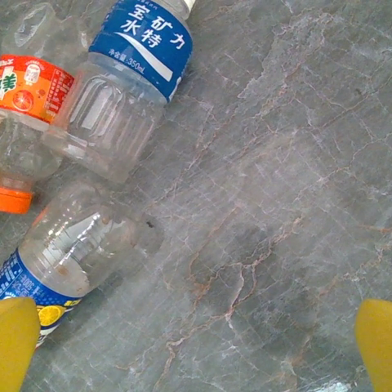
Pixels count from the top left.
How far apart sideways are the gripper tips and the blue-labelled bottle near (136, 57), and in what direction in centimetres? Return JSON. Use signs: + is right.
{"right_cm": -4.0}
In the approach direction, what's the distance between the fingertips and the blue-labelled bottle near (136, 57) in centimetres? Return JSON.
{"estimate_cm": 15.7}
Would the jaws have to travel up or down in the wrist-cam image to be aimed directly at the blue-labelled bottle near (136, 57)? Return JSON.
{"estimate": "up"}
